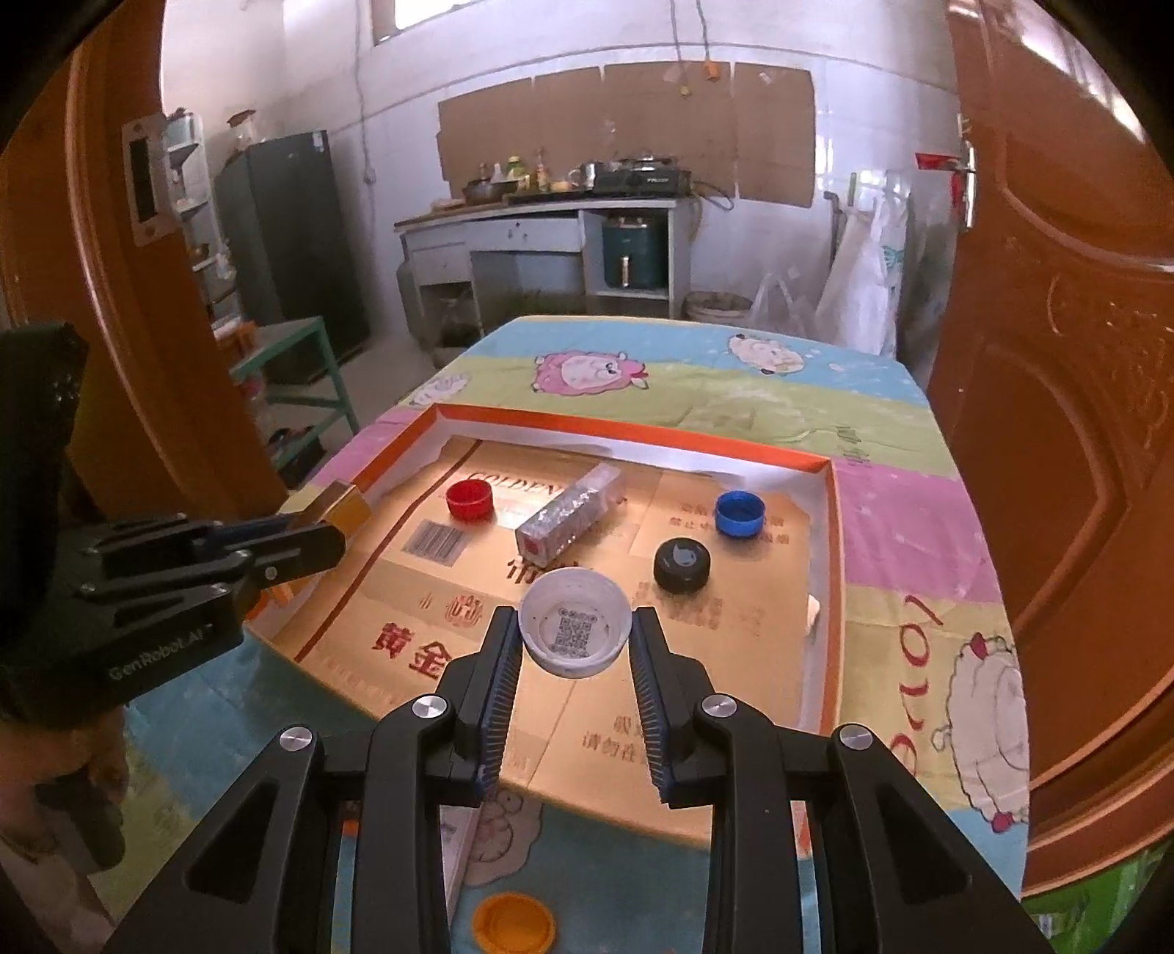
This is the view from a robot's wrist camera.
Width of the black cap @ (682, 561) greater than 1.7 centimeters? yes
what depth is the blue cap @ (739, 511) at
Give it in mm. Around 258 millimeters.
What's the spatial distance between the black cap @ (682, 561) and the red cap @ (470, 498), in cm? ~14.1 centimeters
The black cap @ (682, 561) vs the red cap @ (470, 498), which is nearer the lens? the black cap
